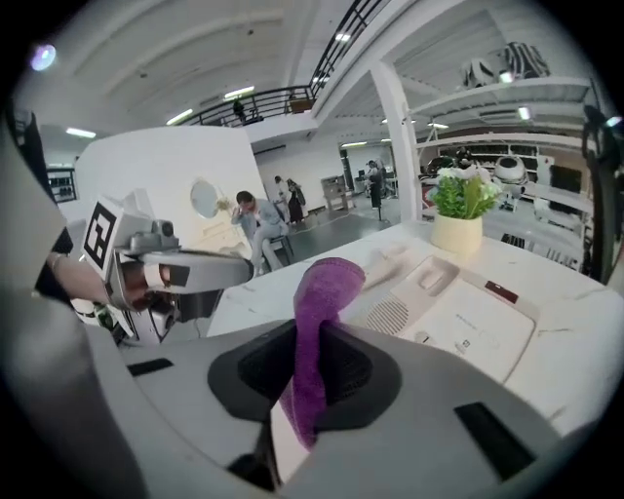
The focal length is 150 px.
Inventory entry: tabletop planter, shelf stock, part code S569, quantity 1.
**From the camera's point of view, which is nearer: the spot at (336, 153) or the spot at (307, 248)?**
the spot at (307, 248)

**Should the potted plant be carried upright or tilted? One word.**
Upright

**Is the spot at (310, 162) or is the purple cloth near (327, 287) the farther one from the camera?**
the spot at (310, 162)

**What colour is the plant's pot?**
The plant's pot is cream.

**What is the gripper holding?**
The gripper is holding a soft purple piece of fabric.

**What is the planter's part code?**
The planter's part code is S569.

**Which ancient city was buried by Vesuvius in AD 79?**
Pompeii

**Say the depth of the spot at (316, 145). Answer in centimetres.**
438 cm

